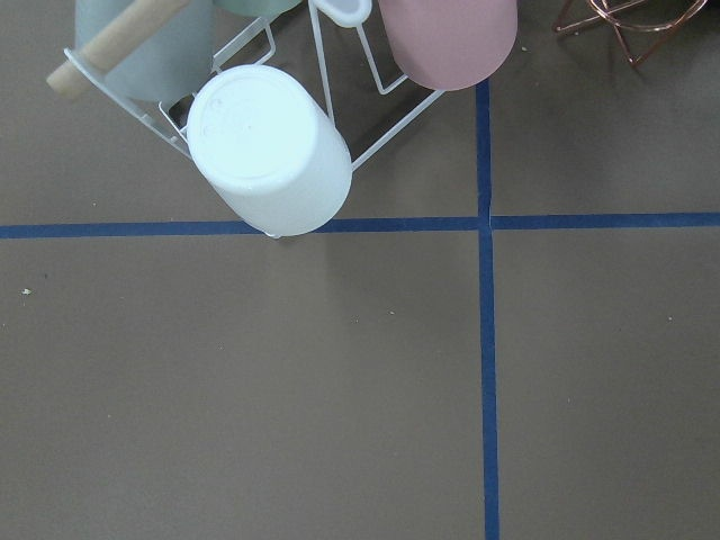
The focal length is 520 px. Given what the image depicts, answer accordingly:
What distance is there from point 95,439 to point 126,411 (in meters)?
0.031

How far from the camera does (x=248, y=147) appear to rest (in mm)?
218

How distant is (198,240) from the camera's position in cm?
38.2

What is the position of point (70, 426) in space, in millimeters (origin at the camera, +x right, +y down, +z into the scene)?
(-211, 113, 380)

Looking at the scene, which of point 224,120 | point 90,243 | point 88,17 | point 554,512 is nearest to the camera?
point 224,120

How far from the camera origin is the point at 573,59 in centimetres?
37.2

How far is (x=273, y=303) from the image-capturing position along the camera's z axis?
1.235 feet

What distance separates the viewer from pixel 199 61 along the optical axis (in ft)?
0.962

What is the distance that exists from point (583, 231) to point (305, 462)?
0.255 metres

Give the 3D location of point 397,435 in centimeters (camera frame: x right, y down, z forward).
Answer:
(2.6, 11.5, 36.6)

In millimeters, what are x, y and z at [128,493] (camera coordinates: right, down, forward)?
(-167, 160, 376)

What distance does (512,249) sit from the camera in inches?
14.49

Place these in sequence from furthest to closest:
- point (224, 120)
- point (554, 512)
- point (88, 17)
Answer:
point (554, 512) → point (88, 17) → point (224, 120)

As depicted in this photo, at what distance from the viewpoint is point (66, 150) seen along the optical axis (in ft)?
1.284

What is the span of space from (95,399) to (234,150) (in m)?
0.258

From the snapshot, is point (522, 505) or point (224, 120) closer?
point (224, 120)

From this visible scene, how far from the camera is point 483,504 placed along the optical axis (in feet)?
1.183

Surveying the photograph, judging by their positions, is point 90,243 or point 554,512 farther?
point 90,243

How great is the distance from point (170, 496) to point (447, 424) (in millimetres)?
204

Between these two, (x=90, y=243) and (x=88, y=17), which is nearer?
(x=88, y=17)

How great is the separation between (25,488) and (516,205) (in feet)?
1.350

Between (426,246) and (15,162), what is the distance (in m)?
0.316

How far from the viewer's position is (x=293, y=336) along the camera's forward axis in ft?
1.228
